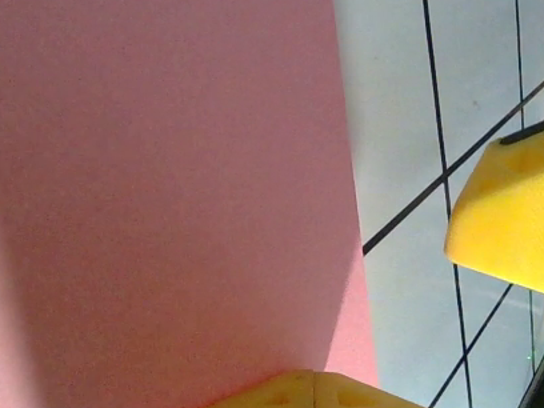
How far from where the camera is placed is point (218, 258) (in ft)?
0.433

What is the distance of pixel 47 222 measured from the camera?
0.098 metres

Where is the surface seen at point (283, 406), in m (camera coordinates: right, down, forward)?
(0.002, 0.030, 0.078)

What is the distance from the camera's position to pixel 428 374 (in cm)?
23.4

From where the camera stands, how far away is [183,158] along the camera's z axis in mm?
122

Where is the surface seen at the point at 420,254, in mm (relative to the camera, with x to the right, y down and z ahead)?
(62, 21, 216)

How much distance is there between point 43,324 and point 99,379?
20mm

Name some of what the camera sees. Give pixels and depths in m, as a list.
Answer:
- paper [116, 150]: 0.108 m

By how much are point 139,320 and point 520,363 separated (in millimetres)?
304

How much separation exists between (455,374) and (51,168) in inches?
8.87

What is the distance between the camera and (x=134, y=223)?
114 millimetres

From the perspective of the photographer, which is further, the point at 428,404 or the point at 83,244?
the point at 428,404

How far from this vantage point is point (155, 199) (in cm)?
11.8

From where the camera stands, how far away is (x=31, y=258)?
9.7 cm

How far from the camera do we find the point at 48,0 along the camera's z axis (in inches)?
3.73

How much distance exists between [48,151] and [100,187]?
0.013 m

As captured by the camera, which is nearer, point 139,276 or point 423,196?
point 139,276

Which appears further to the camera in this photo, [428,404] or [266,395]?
[428,404]
